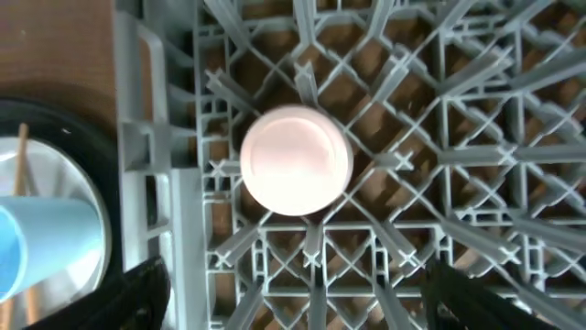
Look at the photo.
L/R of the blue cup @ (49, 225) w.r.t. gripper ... Left.
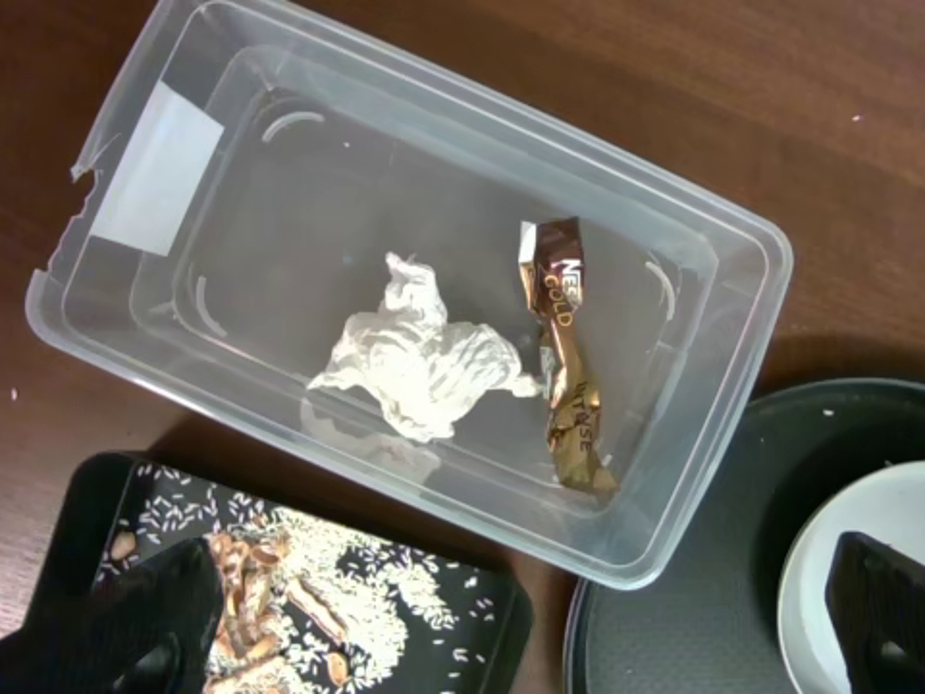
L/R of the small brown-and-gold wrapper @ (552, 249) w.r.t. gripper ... Right.
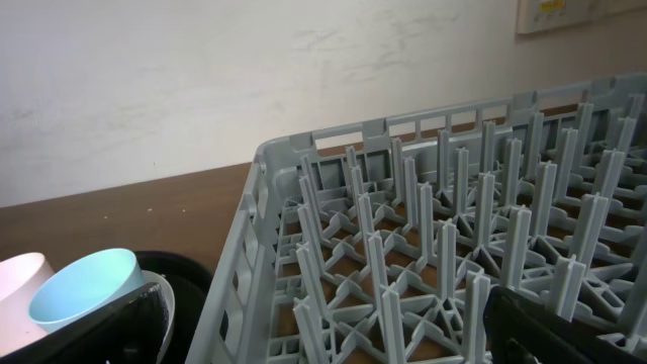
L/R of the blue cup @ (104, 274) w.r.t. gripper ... Left.
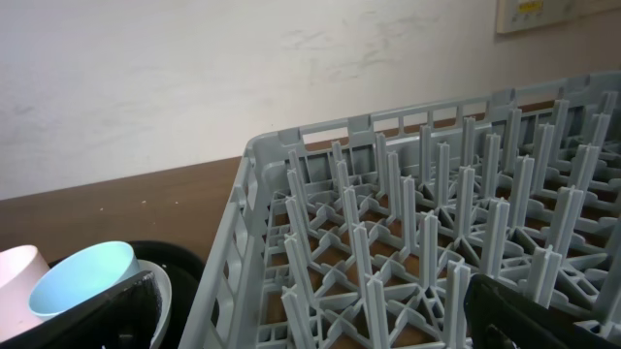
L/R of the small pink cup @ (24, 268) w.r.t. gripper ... Left.
